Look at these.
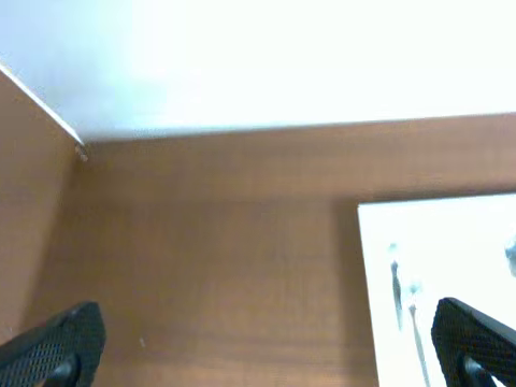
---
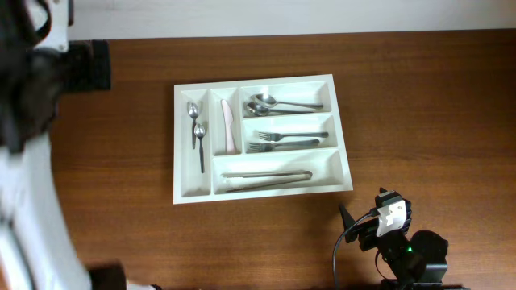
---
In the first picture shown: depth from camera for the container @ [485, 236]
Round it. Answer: 49 centimetres
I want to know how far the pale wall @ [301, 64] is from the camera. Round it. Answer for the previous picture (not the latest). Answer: 53 centimetres
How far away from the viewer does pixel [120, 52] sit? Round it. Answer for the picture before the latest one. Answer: 53 centimetres
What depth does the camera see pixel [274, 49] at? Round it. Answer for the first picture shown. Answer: 51 centimetres
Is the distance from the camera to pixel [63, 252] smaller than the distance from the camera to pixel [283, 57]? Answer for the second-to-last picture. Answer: nope
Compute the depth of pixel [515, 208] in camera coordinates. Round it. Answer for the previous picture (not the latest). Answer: 47 centimetres
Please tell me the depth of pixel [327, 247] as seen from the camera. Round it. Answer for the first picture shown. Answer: 55 centimetres
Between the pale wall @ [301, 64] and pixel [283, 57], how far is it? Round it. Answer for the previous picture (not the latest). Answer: 3 centimetres
